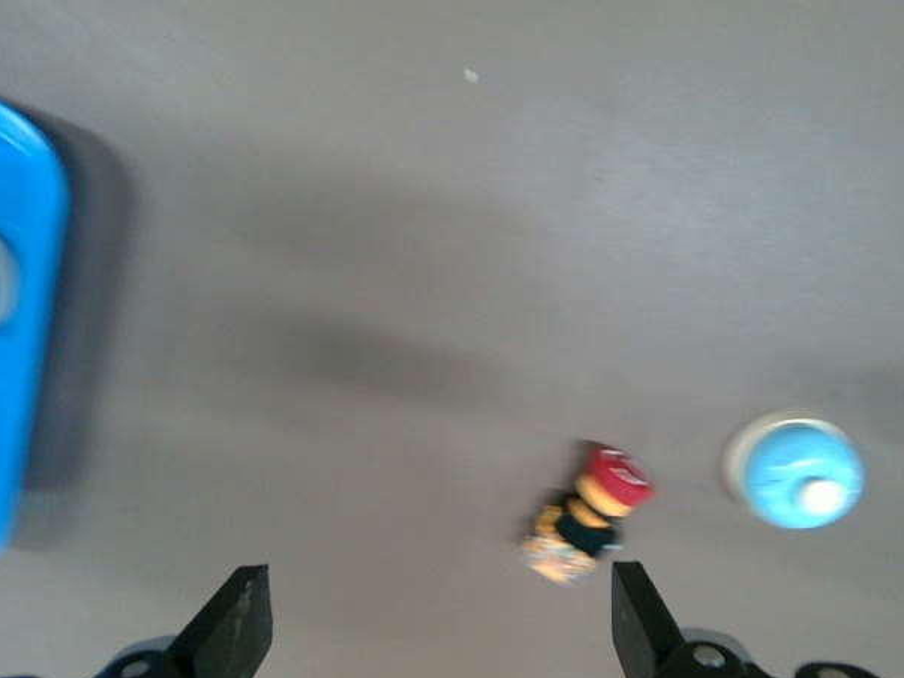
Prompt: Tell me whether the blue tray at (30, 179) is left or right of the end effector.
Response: Left.

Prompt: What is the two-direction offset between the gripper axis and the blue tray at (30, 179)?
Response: Left 201mm, then up 133mm.

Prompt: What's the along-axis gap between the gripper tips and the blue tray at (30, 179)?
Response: Roughly 127mm.

